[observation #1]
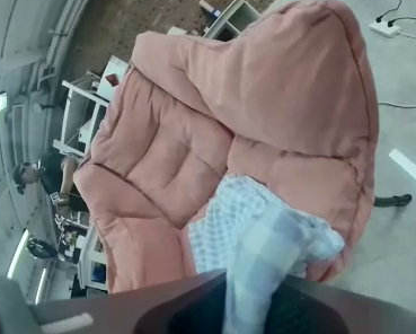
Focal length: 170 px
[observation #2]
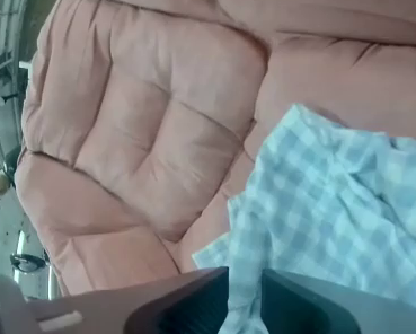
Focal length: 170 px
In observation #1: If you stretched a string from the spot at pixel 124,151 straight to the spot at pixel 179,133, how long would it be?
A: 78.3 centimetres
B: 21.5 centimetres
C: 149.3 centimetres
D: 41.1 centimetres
B

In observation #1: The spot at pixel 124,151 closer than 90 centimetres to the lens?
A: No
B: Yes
B

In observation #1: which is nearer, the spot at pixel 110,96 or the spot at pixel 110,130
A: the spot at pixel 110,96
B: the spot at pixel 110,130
B

